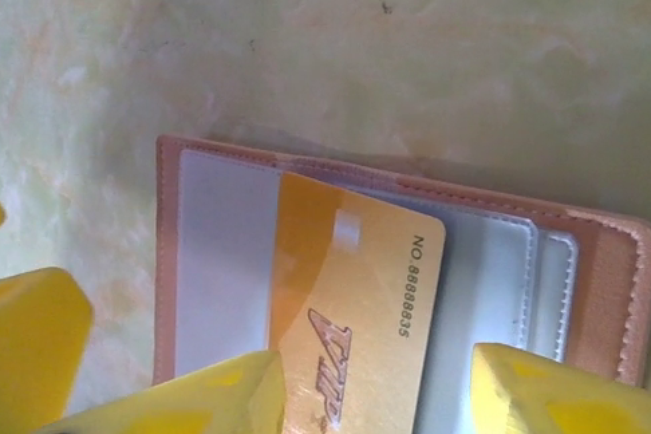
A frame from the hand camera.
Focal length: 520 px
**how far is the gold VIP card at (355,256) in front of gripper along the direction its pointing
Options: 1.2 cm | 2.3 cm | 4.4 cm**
4.4 cm

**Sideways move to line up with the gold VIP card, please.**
0.5 cm left

